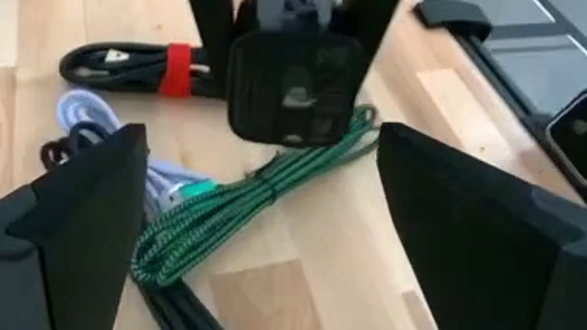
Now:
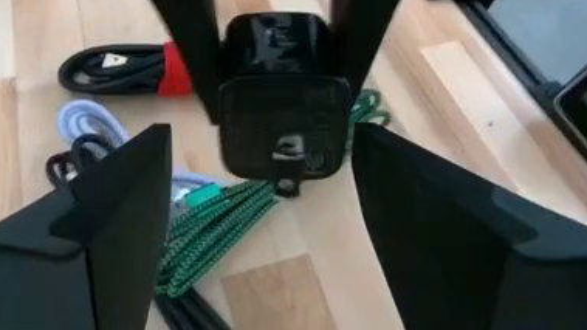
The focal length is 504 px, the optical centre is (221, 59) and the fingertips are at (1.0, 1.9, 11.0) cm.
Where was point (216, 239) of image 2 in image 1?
[209, 231]
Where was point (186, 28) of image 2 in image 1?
out of view
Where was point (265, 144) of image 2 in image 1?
[274, 98]
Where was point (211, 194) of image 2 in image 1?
[205, 189]
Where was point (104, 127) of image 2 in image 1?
[101, 118]
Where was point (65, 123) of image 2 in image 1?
[63, 111]
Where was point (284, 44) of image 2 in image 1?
[299, 8]
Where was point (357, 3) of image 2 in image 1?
out of view
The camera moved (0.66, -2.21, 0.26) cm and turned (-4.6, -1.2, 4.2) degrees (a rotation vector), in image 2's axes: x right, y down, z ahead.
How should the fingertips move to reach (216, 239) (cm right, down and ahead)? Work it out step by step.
Match in image 1: (209, 231)
Lens distortion: small
With the camera's turn undone = (209, 231) rotated by (4.6, 1.2, -4.2) degrees = (231, 187)
Disparity in y = 187 - 239 = -52 px
Pixels from centre = 187 - 59 = 128 px
Depth = (focal length × move down - pixels from centre × move ahead) / disparity = (504 × (-2.21) - 128 × 0.26) / (-52) = (-1113.84 - 33.28) / (-52) = -1147.12 / (-52) = 22.1 cm
Right of the camera = (x - centre x) × depth / focal length = (216 - 221) × 22.1 / 504 = -0.2 cm
Down from the camera = (y - centre y) × depth / focal length = (239 - 59) × 22.1 / 504 = 7.9 cm
From the fingertips = (right, down, depth) - fingertips = (-0.2, 7.9, 22.1) - (1.0, 1.9, 11.0) = (-1.2, 6.0, 11.1) cm
Between the fingers? no
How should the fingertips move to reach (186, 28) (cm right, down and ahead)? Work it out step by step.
Match in image 1: out of view, so can't triangulate
Depth ≈ 13.3 cm
Right of the camera = (x - centre x) × depth / focal length = (186 - 221) × 13.3 / 504 = -0.9 cm
Down from the camera = (y - centre y) × depth / focal length = (28 - 59) × 13.3 / 504 = -0.8 cm
From the fingertips = (right, down, depth) - fingertips = (-0.9, -0.8, 13.3) - (1.0, 1.9, 11.0) = (-1.9, -2.7, 2.3) cm
Between the fingers? no
